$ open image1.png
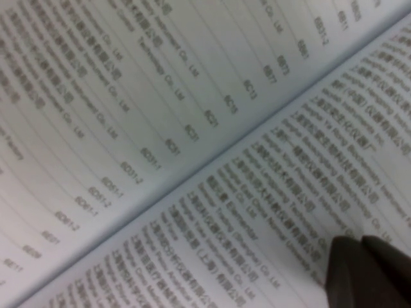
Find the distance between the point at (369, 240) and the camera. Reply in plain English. From the viewpoint of this photo, the point at (369, 240) is 4.5 inches away.
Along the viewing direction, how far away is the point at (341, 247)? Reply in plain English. From the viewpoint of this photo, the point at (341, 247) is 4.3 inches away.
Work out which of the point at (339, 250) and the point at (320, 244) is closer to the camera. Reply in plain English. Comparing the point at (339, 250) with the point at (320, 244), the nearer to the camera is the point at (339, 250).
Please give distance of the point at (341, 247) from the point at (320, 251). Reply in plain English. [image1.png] The real-world distance between the point at (341, 247) and the point at (320, 251) is approximately 0.8 inches.
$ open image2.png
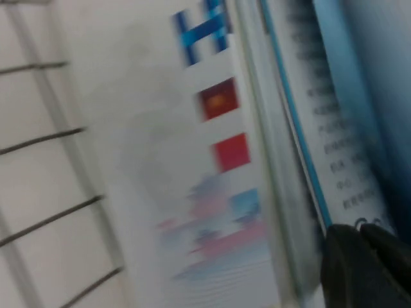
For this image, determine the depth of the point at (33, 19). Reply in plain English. Looking through the camera, the point at (33, 19) is about 11.3 inches away.
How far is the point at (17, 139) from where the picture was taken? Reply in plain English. Seen from the camera, the point at (17, 139) lies at a depth of 9.7 inches.
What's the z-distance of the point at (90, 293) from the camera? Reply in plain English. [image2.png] The range from the camera to the point at (90, 293) is 9.3 inches.
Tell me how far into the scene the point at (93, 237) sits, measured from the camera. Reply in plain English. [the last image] From where the picture was taken, the point at (93, 237) is about 9.8 inches away.
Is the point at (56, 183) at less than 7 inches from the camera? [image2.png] no
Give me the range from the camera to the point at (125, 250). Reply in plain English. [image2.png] By my estimate, the point at (125, 250) is 10.3 inches from the camera.
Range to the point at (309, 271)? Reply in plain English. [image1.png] The point at (309, 271) has a depth from the camera of 5.0 inches.
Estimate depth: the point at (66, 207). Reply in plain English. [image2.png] The camera is separated from the point at (66, 207) by 9.7 inches.
